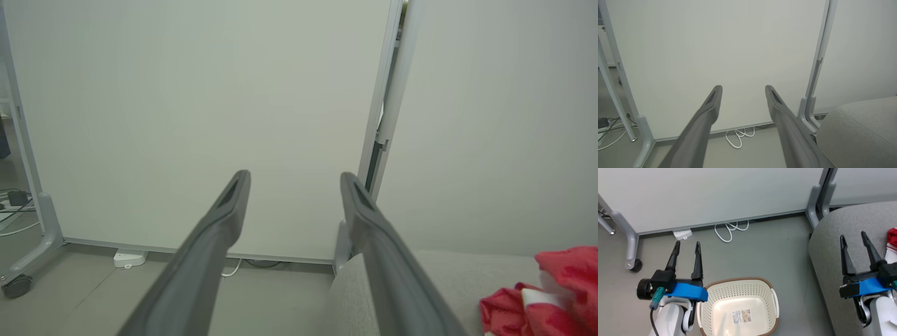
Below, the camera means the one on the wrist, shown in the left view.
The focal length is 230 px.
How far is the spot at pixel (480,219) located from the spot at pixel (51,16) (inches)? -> 52.1 in
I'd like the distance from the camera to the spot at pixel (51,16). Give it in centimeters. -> 51.6 cm
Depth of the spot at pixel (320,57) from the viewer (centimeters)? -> 55.5 cm
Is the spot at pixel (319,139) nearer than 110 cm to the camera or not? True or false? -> True
